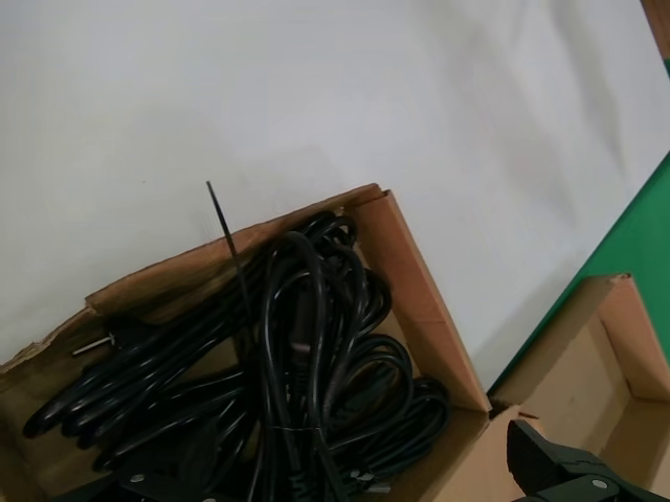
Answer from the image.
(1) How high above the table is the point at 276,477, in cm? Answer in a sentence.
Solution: Measured up from the table, the point at 276,477 is at 4.1 centimetres.
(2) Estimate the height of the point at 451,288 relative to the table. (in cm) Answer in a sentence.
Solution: Measured up from the table, the point at 451,288 is at 0.0 centimetres.
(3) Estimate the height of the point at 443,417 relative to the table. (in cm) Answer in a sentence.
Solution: Relative to the table, the height of the point at 443,417 is 3.4 centimetres.
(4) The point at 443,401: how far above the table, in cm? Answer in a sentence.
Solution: The point at 443,401 is 3.2 centimetres above the table.
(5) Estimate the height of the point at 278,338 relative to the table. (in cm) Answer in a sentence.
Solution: Measured up from the table, the point at 278,338 is at 4.0 centimetres.
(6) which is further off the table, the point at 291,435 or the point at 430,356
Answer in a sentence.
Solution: The one that's higher is the point at 291,435.
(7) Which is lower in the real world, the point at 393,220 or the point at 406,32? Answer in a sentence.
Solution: The one that's lower is the point at 406,32.
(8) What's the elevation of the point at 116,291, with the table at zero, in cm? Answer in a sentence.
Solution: Relative to the table, the height of the point at 116,291 is 4.4 centimetres.
